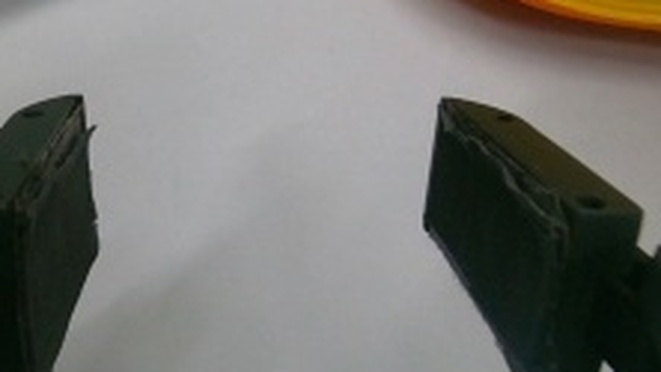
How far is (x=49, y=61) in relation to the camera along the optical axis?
16.2cm

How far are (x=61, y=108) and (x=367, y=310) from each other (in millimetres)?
87

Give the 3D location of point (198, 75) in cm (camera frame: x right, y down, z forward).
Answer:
(-3.7, -3.1, 17.5)

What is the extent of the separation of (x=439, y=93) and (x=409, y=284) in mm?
66

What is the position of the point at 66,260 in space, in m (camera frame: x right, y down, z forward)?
(-0.037, 0.010, 0.086)

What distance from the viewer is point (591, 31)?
9.39 inches

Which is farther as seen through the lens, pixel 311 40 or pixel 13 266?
pixel 311 40

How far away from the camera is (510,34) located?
22.4cm

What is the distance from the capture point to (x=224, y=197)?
0.156 meters

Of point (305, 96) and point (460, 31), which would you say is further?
point (460, 31)

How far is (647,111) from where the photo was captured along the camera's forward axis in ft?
0.728

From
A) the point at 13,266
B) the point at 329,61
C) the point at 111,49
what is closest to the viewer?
the point at 13,266

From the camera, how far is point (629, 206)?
82 mm

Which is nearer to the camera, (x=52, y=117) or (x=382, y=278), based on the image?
(x=52, y=117)

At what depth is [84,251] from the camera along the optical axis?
94 millimetres

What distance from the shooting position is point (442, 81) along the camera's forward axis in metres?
0.202

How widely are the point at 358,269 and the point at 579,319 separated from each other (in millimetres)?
76

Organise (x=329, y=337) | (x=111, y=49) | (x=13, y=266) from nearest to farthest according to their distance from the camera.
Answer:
(x=13, y=266) < (x=329, y=337) < (x=111, y=49)

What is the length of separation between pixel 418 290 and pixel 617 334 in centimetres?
7.8

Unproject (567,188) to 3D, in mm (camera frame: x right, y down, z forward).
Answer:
(28, 0, 84)

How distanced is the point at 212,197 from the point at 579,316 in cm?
9.2

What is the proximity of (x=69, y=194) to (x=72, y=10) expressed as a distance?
4.24 inches

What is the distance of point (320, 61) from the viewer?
192 mm
